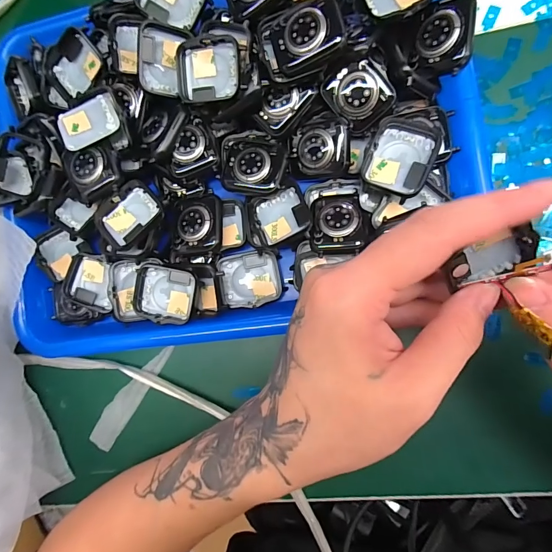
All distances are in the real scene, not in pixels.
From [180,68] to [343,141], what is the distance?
11.6 cm

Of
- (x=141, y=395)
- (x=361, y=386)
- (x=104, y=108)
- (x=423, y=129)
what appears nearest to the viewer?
(x=361, y=386)

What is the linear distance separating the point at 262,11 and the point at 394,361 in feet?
0.725

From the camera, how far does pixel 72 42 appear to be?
246 millimetres

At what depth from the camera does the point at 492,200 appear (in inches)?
4.93

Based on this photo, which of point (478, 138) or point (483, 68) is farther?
point (483, 68)

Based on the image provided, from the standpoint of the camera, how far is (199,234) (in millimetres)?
244

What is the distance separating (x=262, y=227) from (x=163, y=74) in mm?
123

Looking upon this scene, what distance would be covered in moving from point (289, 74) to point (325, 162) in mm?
57

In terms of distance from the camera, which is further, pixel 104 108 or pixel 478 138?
pixel 104 108

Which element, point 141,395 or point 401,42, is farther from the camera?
point 141,395

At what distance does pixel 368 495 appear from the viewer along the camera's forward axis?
10.16 inches

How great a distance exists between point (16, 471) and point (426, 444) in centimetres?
27.9

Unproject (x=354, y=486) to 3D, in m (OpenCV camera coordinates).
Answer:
(0.056, 0.149, 0.261)

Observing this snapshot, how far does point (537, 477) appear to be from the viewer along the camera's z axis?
230 millimetres

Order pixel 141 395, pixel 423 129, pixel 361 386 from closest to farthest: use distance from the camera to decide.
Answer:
pixel 361 386, pixel 423 129, pixel 141 395

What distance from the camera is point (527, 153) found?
0.237 meters

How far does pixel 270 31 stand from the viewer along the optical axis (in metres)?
0.219

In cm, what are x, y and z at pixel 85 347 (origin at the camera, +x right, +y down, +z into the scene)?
(-14.2, 5.3, 27.0)

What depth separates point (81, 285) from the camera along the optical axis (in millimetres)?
266

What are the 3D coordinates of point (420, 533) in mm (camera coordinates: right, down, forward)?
(114, 202, 292)

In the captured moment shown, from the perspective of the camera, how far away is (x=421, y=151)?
0.218m

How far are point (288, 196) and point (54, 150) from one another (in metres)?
0.166
